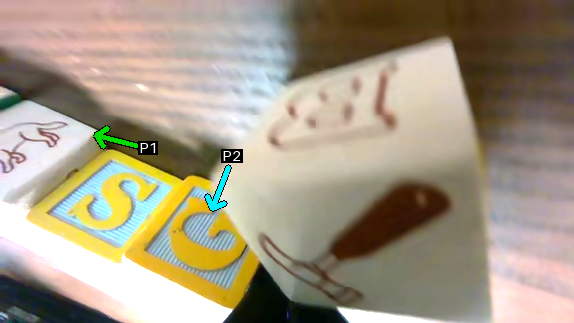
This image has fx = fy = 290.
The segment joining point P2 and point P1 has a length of 1.7 inches.
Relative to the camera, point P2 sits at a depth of 3.2 inches.
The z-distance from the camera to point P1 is 3.4 inches.
